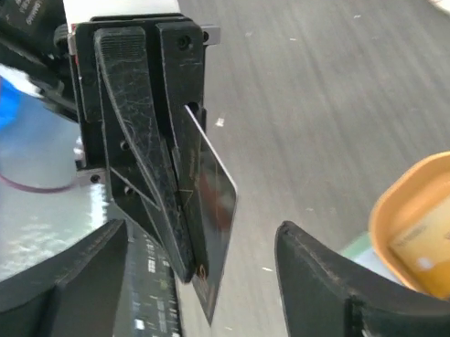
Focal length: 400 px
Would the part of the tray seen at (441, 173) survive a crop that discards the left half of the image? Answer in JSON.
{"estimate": "yes"}

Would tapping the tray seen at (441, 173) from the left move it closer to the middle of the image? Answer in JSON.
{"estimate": "no"}

